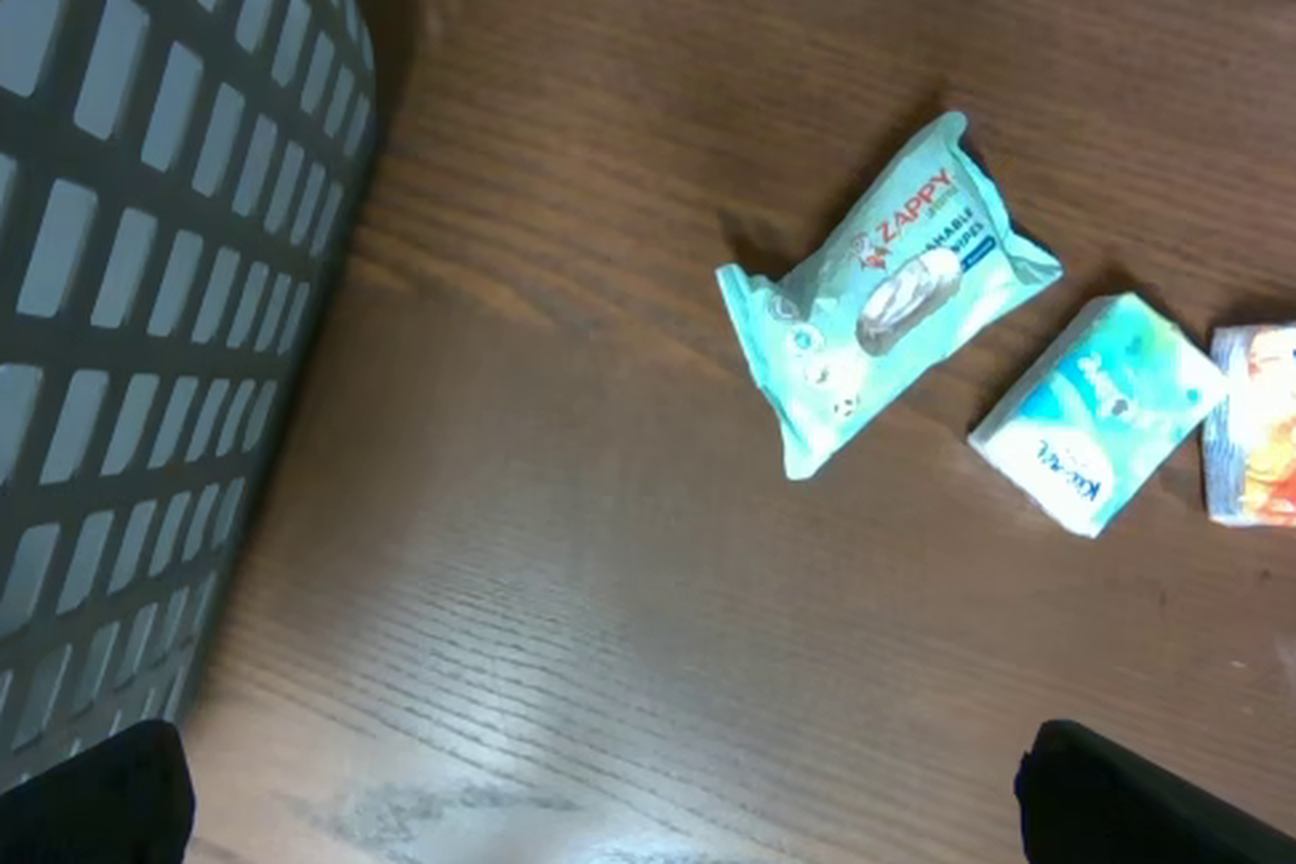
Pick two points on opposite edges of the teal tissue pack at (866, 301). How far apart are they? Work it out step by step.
True size ≈ 10.3 cm
Opposite edges: (756, 378), (1004, 207)
Size in pixels = √((1004 - 756)² + (378 - 207)²) = 301 px
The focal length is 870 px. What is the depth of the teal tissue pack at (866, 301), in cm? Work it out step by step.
Depth = focal length × true size / size in pixels = 870 × 10.3 / 301 = 29.8 cm
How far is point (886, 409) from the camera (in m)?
0.335
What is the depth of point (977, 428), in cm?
33.3
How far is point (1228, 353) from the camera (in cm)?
30.5
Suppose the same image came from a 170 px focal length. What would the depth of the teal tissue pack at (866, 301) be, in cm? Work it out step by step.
Depth = focal length × true size / size in pixels = 170 × 10.3 / 301 = 5.8 cm
